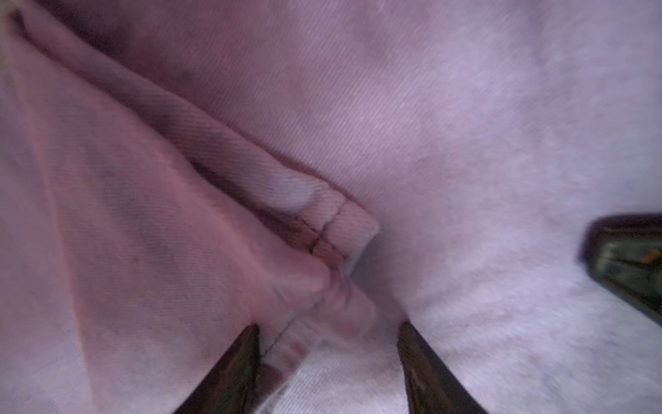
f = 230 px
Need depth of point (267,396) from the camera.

approx. 3.6 in

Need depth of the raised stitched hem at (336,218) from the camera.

approx. 3.4 in

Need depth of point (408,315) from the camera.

approx. 3.9 in

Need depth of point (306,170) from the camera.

approx. 3.6 in

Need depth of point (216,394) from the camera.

approx. 2.5 in

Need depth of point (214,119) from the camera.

approx. 3.5 in

